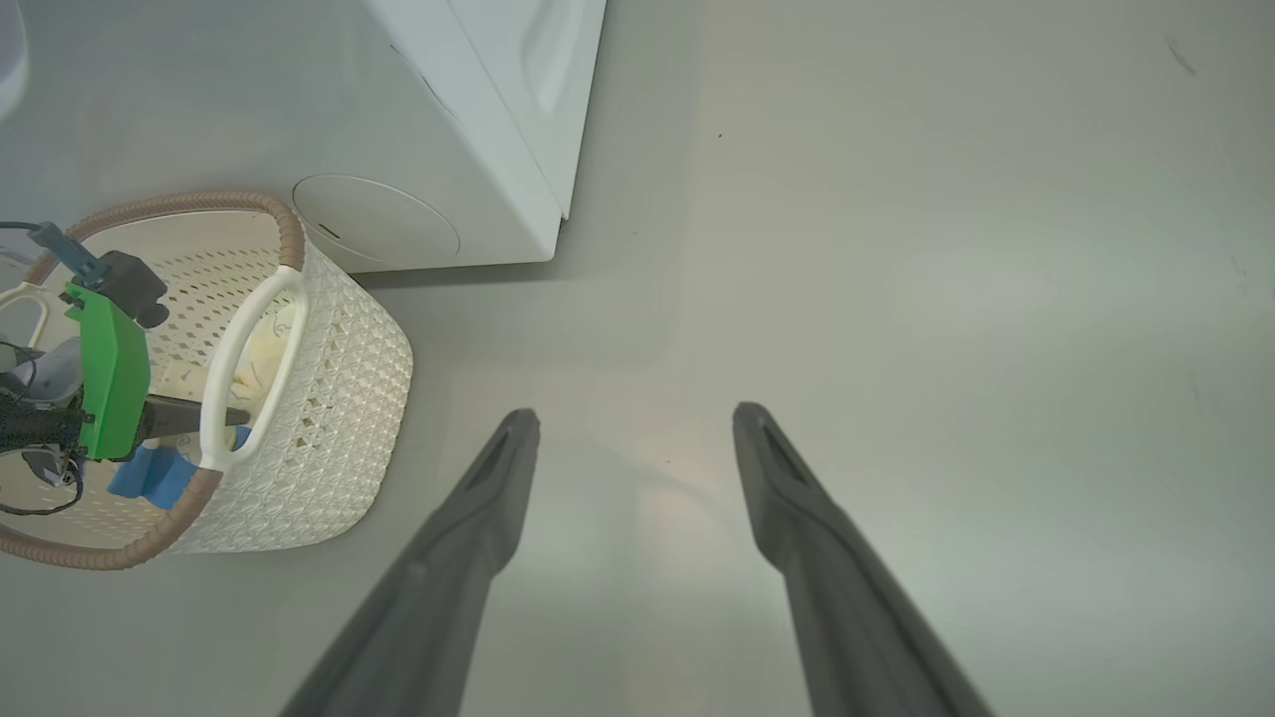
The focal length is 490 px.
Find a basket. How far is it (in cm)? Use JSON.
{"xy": [281, 494], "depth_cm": 27.5}
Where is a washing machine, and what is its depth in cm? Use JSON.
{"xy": [386, 111], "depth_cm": 24.4}
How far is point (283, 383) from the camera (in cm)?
26.0
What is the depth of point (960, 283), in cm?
32.3
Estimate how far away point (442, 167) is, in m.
0.283
